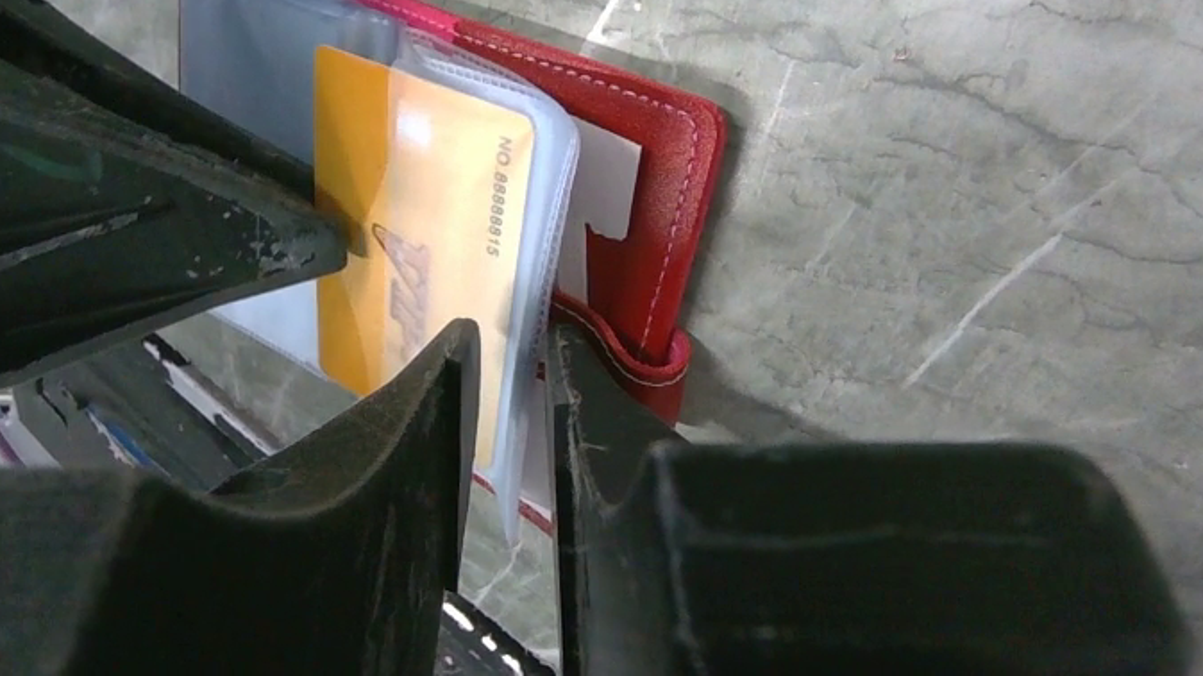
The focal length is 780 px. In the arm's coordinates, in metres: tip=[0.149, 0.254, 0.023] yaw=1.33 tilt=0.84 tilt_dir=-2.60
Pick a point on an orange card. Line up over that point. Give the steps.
Orange card: at (422, 229)
Where the gripper would land: (515, 338)
Gap right in the picture ~ -0.024 m
Gap up in the picture ~ 0.017 m
Picture right, in the arm's axes = (cos(yaw), sin(yaw)) = (cos(1.33), sin(1.33)) = (0.238, 0.971)
Picture up, in the arm's axes = (-sin(yaw), cos(yaw)) = (-0.971, 0.238)
Move = gap right * picture right + gap up * picture up = -0.024 * (0.238, 0.971) + 0.017 * (-0.971, 0.238) = (-0.022, -0.019) m
Target = tip + move = (0.149, 0.254) + (-0.022, -0.019) = (0.127, 0.235) m
Length of the move = sqrt((-0.022)**2 + (-0.019)**2) = 0.029 m
Lined up before moving (within 0.02 m)? 0.029 >= 0.02, so no
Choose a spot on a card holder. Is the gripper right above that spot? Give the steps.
Card holder: at (664, 176)
Where the gripper would land: (515, 338)
Gap right in the picture ~ 0.024 m
Gap up in the picture ~ 0.033 m
Picture right, in the arm's axes = (cos(yaw), sin(yaw)) = (cos(1.33), sin(1.33)) = (0.238, 0.971)
Picture up, in the arm's axes = (-sin(yaw), cos(yaw)) = (-0.971, 0.238)
Move = gap right * picture right + gap up * picture up = 0.024 * (0.238, 0.971) + 0.033 * (-0.971, 0.238) = (-0.026, 0.031) m
Target = tip + move = (0.149, 0.254) + (-0.026, 0.031) = (0.123, 0.285) m
Length of the move = sqrt((-0.026)**2 + 0.031**2) = 0.040 m
Lined up (within 0.02 m)? 0.040 >= 0.02, so no
